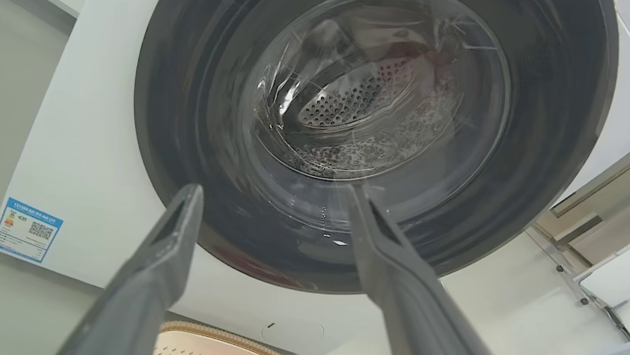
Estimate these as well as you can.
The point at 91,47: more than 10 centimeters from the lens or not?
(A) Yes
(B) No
A

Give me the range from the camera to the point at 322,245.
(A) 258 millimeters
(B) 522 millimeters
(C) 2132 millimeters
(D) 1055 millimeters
B

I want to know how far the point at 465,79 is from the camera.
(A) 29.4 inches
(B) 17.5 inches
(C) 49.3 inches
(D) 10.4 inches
B

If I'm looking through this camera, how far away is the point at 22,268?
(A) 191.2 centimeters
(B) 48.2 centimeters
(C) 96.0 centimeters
B

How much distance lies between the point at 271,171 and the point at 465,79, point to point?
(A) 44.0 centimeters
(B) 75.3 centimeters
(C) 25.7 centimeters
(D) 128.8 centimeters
C

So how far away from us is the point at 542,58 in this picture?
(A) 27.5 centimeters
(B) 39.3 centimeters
B

